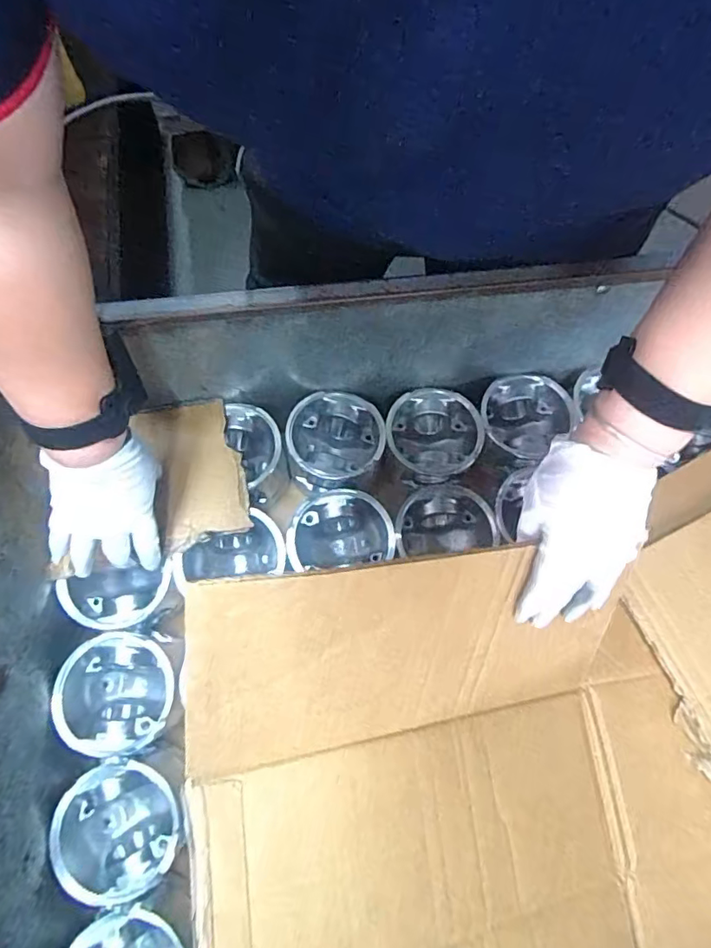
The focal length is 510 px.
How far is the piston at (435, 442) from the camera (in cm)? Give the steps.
Edge pixels: (386, 435), (485, 435)
Actual size ≈ 12.0 cm
Apparent size = 485 - 386 = 99 px
Depth = focal length × actual size / apparent size = 510 × 12.0 / 99 = 61.8 cm
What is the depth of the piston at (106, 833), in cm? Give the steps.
Edge pixels: (110, 760), (110, 908)
Actual size ≈ 14.4 cm
Apparent size = 908 - 760 = 148 px
Depth = focal length × actual size / apparent size = 510 × 14.4 / 148 = 49.6 cm
